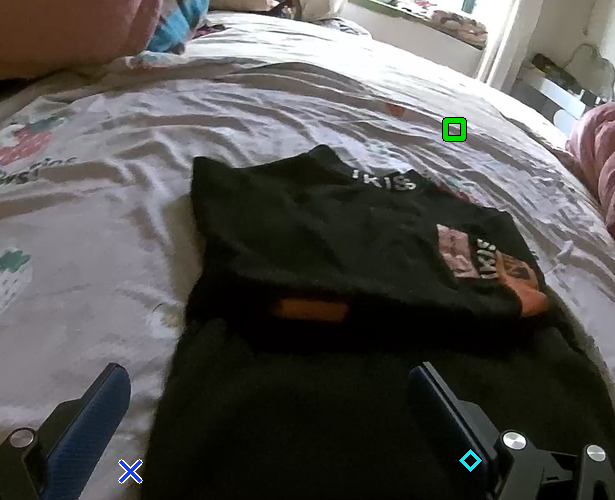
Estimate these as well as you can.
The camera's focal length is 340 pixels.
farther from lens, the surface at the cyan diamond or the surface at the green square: The surface at the green square
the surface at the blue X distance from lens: 12.9 centimeters
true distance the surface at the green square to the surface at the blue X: 70.4 centimeters
